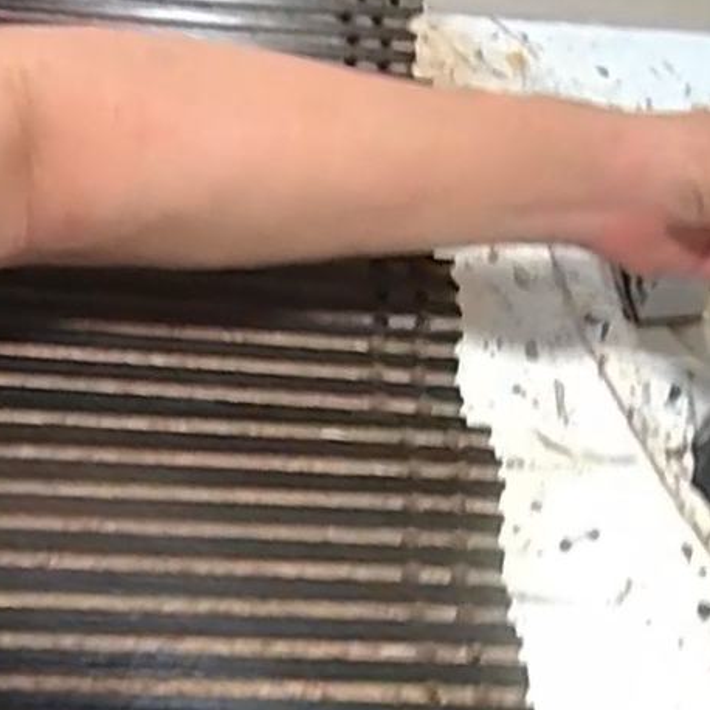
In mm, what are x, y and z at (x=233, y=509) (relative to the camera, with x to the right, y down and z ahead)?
(-50, 63, 382)

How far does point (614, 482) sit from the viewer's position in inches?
19.19

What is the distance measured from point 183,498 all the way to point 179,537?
0.055 feet

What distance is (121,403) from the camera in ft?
1.30

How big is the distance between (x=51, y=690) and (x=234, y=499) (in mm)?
103

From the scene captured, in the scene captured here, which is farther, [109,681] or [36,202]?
[109,681]

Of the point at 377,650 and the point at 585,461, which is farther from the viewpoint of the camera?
the point at 585,461

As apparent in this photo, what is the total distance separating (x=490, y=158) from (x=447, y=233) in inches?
1.25

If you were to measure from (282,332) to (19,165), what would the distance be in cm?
17.4

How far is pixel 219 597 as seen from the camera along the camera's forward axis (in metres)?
0.36

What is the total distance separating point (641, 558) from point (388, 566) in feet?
0.48

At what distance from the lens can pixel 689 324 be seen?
53.9 centimetres

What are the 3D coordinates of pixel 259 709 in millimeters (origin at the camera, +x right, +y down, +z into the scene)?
(-35, 129, 343)

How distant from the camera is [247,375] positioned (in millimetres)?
418

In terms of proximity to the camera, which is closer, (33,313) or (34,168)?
(34,168)

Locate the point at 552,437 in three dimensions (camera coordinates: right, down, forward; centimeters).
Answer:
(9.6, 4.1, 49.5)

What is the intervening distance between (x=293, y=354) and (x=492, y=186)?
128 millimetres

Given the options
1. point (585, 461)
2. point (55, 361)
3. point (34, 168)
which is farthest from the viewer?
point (585, 461)

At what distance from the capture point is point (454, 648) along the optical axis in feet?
1.22

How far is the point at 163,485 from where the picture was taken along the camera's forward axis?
379 mm

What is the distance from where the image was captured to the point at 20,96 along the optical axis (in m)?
0.27

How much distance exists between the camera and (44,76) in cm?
27.8

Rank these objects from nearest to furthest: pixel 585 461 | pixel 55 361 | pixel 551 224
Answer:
pixel 551 224 < pixel 55 361 < pixel 585 461
